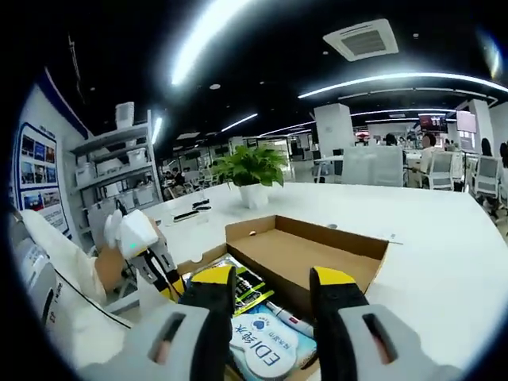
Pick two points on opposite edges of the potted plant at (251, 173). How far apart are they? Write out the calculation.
True size ≈ 25.4 cm
Endpoints: (238, 186), (275, 151)
Size in pixels = sqrt((275 - 238)^2 + (186 - 151)^2) = 51 px
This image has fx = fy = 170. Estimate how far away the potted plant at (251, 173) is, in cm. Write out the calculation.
Depth = focal length * true size / size in pixels = 170 * 25.4 / 51 = 84.7 cm
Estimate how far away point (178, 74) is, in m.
1.821
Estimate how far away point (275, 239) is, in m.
0.382
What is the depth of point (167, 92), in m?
2.281
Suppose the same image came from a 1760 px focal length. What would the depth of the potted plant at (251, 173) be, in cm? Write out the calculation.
Depth = focal length * true size / size in pixels = 1760 * 25.4 / 51 = 876.5 cm
